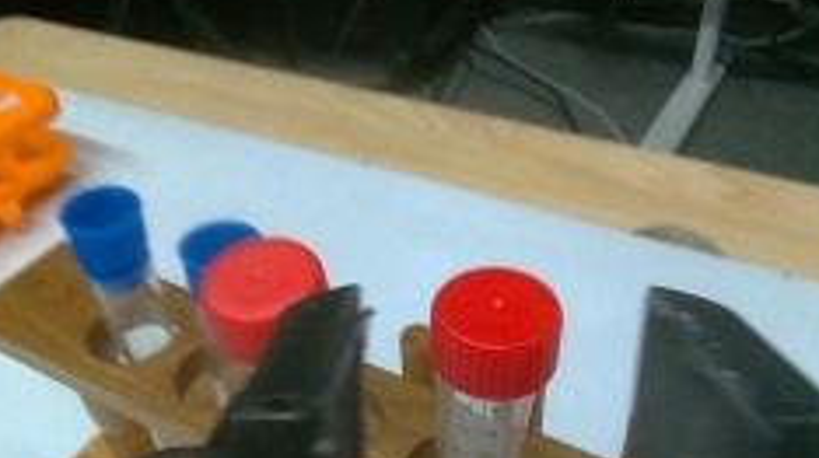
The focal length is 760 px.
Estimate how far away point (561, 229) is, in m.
0.338
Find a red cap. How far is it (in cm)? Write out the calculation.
Pixel: (495, 309)
Edges: (432, 333), (558, 333)
Size in the image = 558 - 432 = 126 px
Physical size ≈ 1.9 cm
Depth = focal length · physical size / size in the image = 760 · 1.9 / 126 = 11.5 cm
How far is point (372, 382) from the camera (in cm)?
16.8
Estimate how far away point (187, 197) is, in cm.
37.2
